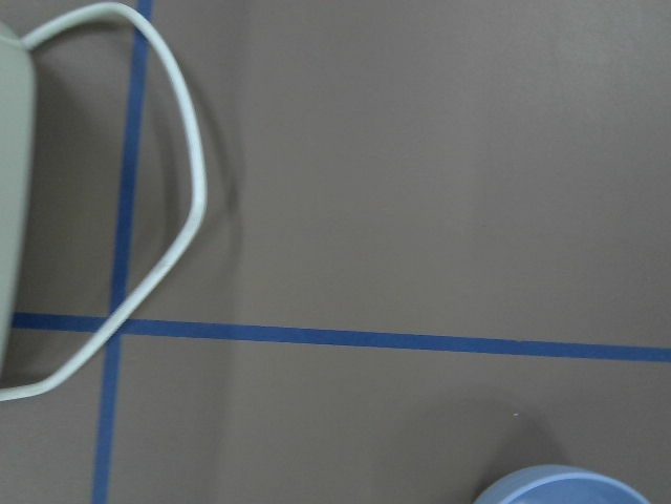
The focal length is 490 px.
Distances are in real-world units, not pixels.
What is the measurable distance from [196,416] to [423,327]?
161mm

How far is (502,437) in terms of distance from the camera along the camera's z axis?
1.103 ft

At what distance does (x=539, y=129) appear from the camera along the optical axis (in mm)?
341

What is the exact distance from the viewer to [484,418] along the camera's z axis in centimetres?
33.5

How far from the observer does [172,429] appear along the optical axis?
0.317 meters

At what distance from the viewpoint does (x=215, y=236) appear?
0.320 metres

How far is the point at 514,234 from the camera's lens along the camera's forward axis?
0.339 m

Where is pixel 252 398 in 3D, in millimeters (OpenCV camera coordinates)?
(-55, 95, 322)

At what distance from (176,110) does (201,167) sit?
0.051 meters

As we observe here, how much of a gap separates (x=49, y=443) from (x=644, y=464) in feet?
1.333

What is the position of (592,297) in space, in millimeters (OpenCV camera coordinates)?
(182, 31, 343)

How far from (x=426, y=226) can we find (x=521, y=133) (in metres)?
0.094

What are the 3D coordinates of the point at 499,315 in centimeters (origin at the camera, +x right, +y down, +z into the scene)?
(11.4, 4.3, 33.7)

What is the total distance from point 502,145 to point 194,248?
0.222 m

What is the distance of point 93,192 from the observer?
314 millimetres

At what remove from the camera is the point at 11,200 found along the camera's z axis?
275mm

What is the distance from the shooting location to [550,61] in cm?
34.3

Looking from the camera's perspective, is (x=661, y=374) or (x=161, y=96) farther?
(x=661, y=374)

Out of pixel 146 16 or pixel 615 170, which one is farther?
pixel 615 170

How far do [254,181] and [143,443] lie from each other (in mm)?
186
